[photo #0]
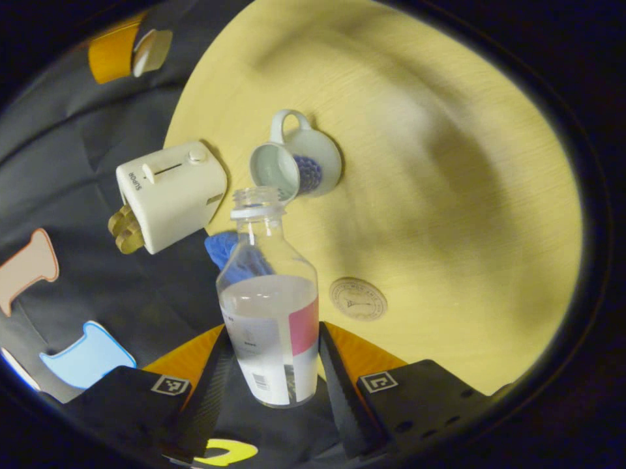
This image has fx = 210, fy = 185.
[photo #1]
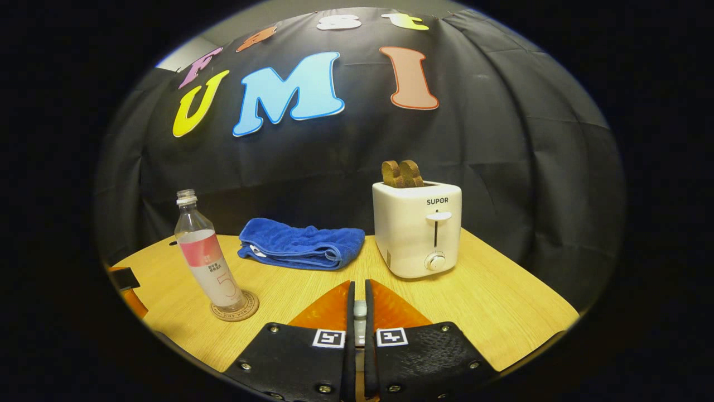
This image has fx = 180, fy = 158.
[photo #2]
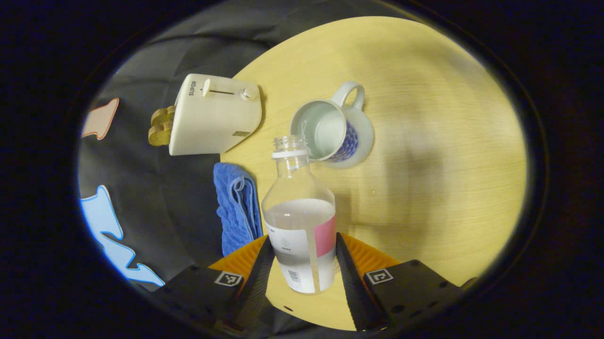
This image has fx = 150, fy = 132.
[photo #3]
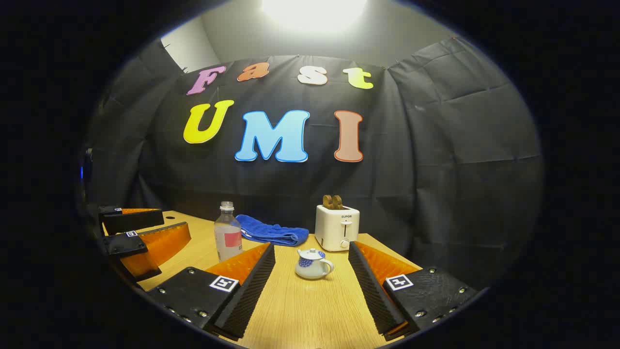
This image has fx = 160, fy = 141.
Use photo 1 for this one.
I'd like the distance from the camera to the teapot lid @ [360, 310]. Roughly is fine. approximately 9 centimetres
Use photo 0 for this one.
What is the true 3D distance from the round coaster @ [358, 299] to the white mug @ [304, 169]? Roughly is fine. approximately 23 centimetres
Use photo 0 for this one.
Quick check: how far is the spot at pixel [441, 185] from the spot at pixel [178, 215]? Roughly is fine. approximately 34 centimetres
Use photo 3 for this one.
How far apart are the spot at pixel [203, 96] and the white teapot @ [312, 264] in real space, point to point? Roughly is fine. approximately 113 centimetres
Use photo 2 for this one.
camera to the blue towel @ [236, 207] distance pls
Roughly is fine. approximately 28 centimetres
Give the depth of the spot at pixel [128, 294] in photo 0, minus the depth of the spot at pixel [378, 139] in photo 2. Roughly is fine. 14 centimetres
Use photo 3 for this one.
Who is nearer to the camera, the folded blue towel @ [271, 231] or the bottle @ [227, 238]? the bottle
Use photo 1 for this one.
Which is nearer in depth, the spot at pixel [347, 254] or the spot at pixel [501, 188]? the spot at pixel [347, 254]
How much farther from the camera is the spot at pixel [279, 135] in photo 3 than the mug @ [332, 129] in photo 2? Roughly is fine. 56 centimetres
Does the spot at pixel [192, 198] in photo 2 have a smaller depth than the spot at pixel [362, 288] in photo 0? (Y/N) N
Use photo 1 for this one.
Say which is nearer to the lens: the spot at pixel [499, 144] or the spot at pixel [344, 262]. the spot at pixel [344, 262]
